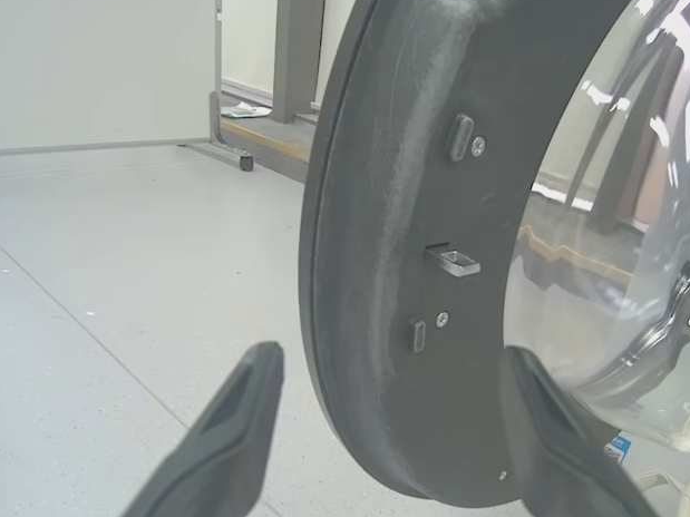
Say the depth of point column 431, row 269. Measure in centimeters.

21.7 centimeters

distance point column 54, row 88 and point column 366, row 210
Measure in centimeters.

190.8 centimeters

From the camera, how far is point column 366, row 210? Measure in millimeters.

200 millimeters

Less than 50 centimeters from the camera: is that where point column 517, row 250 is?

yes

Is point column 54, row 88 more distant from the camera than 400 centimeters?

no

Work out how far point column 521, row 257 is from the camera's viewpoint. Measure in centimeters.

24.3 centimeters

